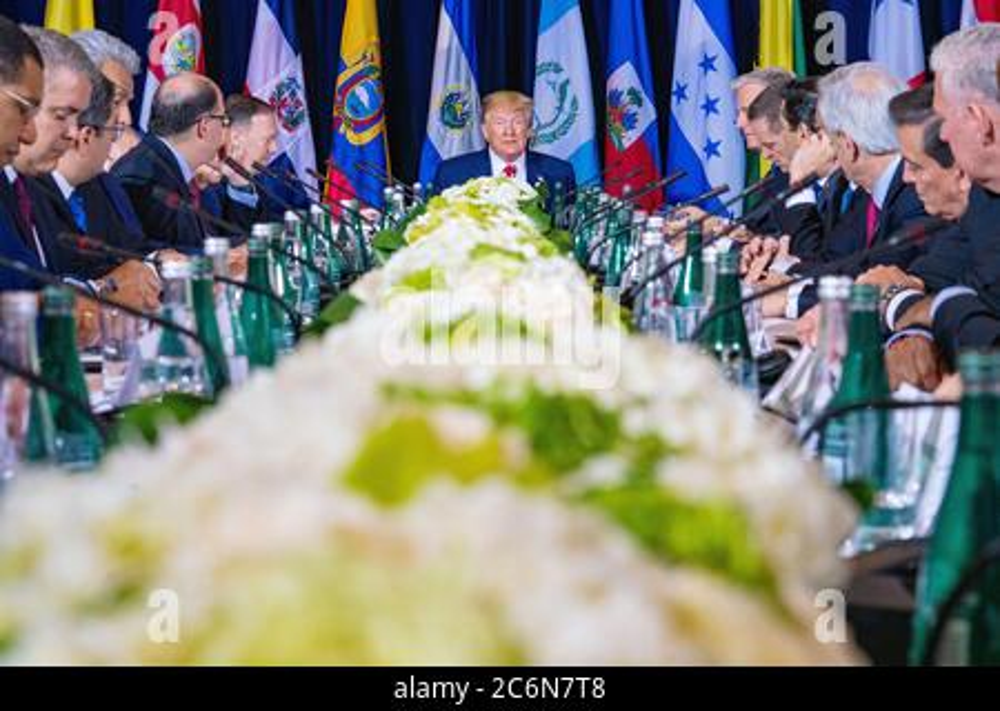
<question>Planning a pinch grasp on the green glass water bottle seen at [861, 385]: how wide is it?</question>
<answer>Best guess: 8.3cm.</answer>
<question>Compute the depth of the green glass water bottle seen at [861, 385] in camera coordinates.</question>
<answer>The camera is 400.1cm from the green glass water bottle seen at [861, 385].</answer>
